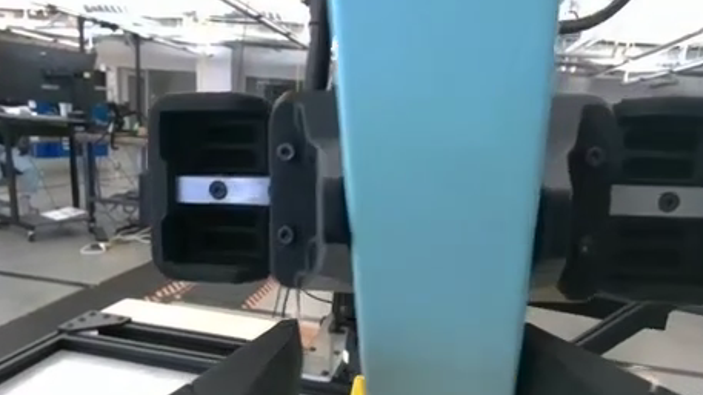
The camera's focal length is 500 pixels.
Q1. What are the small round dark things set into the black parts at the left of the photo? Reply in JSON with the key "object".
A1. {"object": "screws or bolts"}

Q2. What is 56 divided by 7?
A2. 56 divided by 7 is 8.

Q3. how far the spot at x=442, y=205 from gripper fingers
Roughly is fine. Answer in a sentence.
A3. From the fingertips, the distance to the spot at x=442, y=205 comes to 38 millimeters.

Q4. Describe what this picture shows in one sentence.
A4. A tall light blue object fills the middle of the view in front of black gripper hardware, with a bright workshop or lab space behind it.

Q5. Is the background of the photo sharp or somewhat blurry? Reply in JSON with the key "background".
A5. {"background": "somewhat blurry"}

